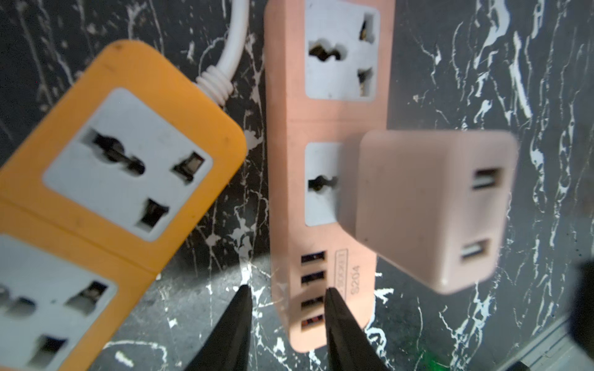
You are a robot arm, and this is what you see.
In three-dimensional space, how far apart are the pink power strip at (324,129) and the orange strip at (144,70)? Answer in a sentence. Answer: A straight line from the pink power strip at (324,129) to the orange strip at (144,70) would be 2.4 inches long.
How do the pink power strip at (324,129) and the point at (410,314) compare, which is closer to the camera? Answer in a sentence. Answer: Between the pink power strip at (324,129) and the point at (410,314), the one that comes first in depth is the pink power strip at (324,129).
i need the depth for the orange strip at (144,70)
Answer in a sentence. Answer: By my estimate, the orange strip at (144,70) is 2.4 inches from the camera.
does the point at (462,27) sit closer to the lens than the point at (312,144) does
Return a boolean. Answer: false
